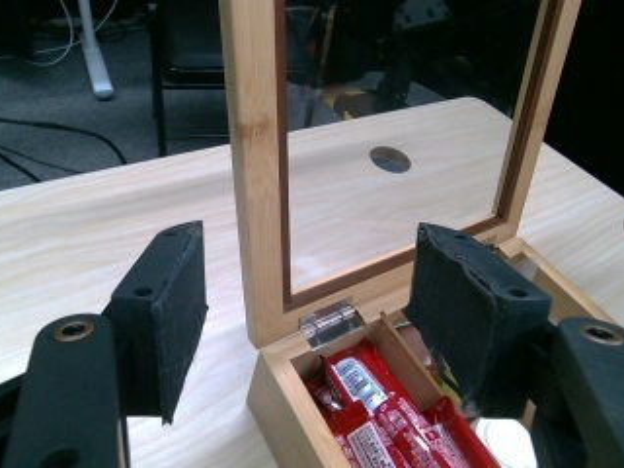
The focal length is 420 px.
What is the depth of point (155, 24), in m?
1.001
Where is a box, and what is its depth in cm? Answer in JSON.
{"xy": [287, 295], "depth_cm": 23.1}
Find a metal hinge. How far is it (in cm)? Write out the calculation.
Pixel: (336, 320)
Edges: (325, 309), (338, 337)
Size in pixels = sqrt((338 - 325)^2 + (337 - 309)^2) = 31 px
Real size ≈ 1.8 cm
Depth = focal length * real size / size in pixels = 420 * 1.8 / 31 = 24.4 cm
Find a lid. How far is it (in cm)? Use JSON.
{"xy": [373, 170], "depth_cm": 23.5}
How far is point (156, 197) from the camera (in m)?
0.400
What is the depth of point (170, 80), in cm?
106.3
